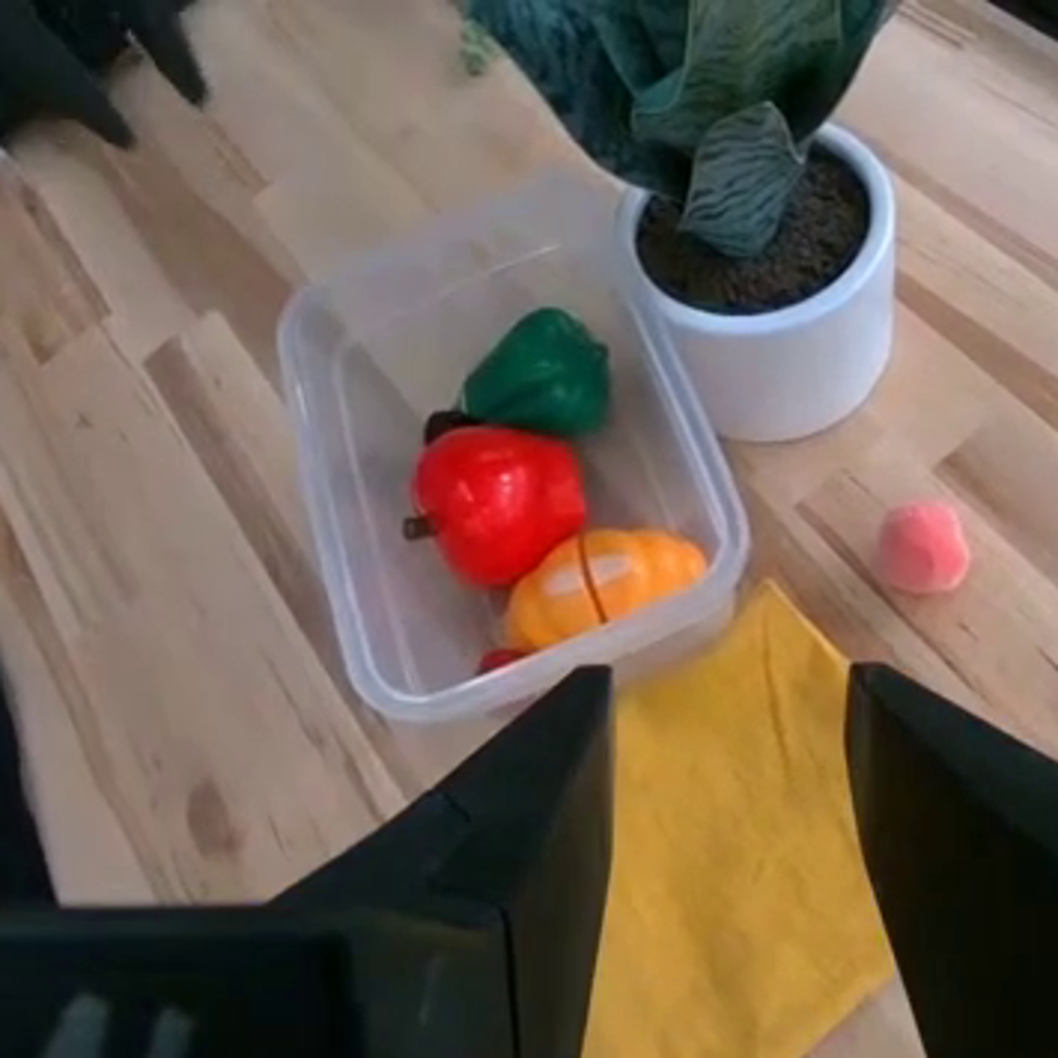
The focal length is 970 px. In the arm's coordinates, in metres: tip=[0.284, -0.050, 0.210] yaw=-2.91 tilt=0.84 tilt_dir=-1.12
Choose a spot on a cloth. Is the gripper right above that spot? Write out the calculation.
Cloth: pixel (740, 943)
Going straight down, the gripper lands at: (855, 896)
Offset right in the image ~ -0.036 m
Offset up in the image ~ -0.014 m
Image right, in the arm's axes = (cos(yaw), sin(yaw)) = (cos(-2.91), sin(-2.91)) = (-0.973, -0.230)
Image up, in the arm's axes = (-sin(yaw), cos(yaw)) = (0.230, -0.973)
Move = offset right * image right + offset up * image up = -0.036 * (-0.973, -0.230) + (-0.014) * (0.230, -0.973) = (0.032, 0.022) m
Goal = tip + move = (0.284, -0.050) + (0.032, 0.022) = (0.316, -0.028) m
Length of the move = sqrt(0.032**2 + 0.022**2) = 0.039 m
Lined up (within 0.02 m)? 0.039 >= 0.02, so no
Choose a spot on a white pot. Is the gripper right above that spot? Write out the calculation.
White pot: pixel (788, 362)
Going straight down, the gripper lands at: (855, 896)
Offset right in the image ~ -0.005 m
Offset up in the image ~ 0.163 m
Image right, in the arm's axes = (cos(yaw), sin(yaw)) = (cos(-2.91), sin(-2.91)) = (-0.973, -0.230)
Image up, in the arm's axes = (-sin(yaw), cos(yaw)) = (0.230, -0.973)
Move = offset right * image right + offset up * image up = -0.005 * (-0.973, -0.230) + 0.163 * (0.230, -0.973) = (0.042, -0.157) m
Goal = tip + move = (0.284, -0.050) + (0.042, -0.157) = (0.326, -0.207) m
Length of the move = sqrt(0.042**2 + (-0.157)**2) = 0.163 m
Lined up (within 0.02 m)? 0.163 >= 0.02, so no
